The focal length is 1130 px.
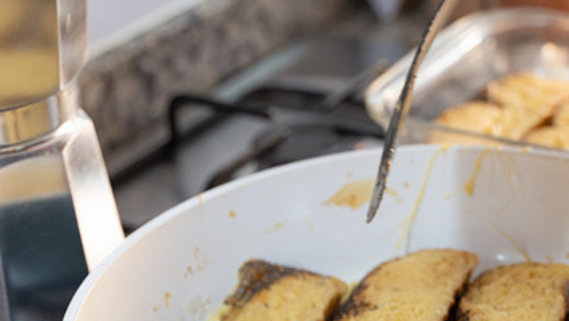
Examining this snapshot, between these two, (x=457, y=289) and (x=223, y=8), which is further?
(x=223, y=8)

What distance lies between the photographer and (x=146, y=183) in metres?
1.01

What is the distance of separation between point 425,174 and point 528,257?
0.09m

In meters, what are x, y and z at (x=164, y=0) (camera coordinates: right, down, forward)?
(-0.11, -0.15, 1.11)

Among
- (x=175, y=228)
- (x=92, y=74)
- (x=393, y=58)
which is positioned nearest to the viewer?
(x=175, y=228)

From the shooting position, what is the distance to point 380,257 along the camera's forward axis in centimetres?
79

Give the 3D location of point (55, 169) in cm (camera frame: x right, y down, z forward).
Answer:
(-14, 1, 70)

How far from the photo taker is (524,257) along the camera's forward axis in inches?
30.6

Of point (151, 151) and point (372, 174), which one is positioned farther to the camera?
point (151, 151)

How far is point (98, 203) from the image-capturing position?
0.74 m

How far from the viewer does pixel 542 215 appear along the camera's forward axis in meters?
0.77

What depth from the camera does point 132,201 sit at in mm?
982

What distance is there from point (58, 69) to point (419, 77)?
388mm

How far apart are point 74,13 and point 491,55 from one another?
0.49 m

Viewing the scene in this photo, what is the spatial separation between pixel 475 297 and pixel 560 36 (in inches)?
15.9

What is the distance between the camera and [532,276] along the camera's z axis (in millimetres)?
732

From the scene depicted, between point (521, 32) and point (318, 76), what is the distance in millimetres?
231

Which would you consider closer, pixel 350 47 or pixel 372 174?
pixel 372 174

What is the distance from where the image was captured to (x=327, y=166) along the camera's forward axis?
2.53 ft

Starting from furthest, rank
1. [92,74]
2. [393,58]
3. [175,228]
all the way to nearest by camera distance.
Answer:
[393,58]
[92,74]
[175,228]

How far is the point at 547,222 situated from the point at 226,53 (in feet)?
1.67

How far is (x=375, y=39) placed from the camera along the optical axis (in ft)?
4.21

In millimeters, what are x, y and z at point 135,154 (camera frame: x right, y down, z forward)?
(-136, -5, 1058)
